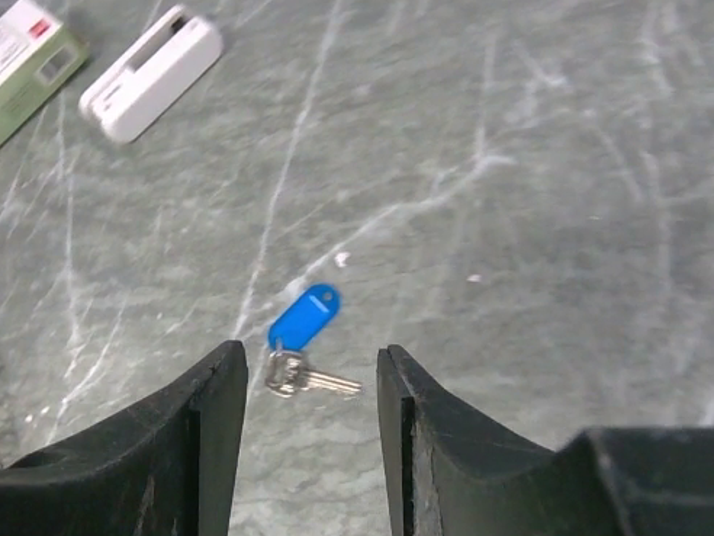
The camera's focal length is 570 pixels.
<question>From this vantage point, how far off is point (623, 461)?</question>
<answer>Point (623, 461) sits about 3.4 cm away.</answer>
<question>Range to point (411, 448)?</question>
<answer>The camera is 8.4 cm from point (411, 448).</answer>
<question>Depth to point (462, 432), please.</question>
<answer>8.6 cm.</answer>
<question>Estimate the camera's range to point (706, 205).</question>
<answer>The depth is 31.6 cm.</answer>
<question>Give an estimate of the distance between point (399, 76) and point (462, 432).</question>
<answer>Around 33.0 cm.</answer>
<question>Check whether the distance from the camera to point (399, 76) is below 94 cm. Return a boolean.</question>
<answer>true</answer>
